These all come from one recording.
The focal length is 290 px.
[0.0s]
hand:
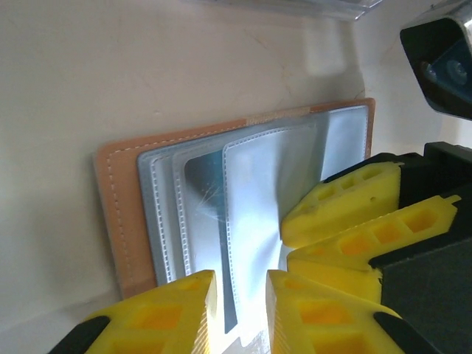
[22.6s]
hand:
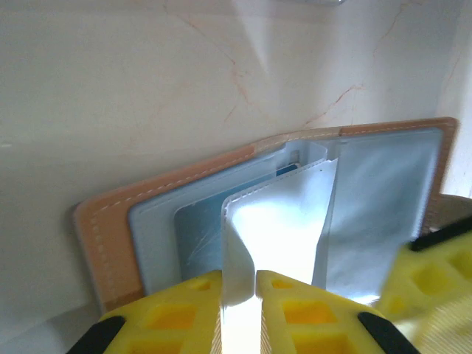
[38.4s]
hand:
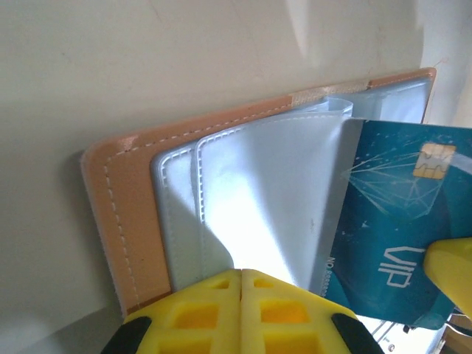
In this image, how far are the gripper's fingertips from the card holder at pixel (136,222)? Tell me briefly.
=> The gap is 44 mm.
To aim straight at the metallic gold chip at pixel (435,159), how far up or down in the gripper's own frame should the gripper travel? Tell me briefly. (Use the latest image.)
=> That's 34 mm up, gripper frame.
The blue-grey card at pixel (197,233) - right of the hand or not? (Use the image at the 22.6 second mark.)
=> nope
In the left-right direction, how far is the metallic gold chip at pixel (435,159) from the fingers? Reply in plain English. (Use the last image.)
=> Roughly 68 mm to the right for the metallic gold chip at pixel (435,159).
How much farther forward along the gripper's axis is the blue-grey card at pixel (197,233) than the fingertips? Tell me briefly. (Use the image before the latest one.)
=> Approx. 8 mm.
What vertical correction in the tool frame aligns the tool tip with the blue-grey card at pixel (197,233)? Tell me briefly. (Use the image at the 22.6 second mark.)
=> Should be 14 mm up.
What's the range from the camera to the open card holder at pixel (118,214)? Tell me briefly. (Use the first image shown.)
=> It's about 97 mm away.
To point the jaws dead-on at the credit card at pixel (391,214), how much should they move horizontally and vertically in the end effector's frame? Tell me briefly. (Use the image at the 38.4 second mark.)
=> 58 mm to the right and 11 mm up.
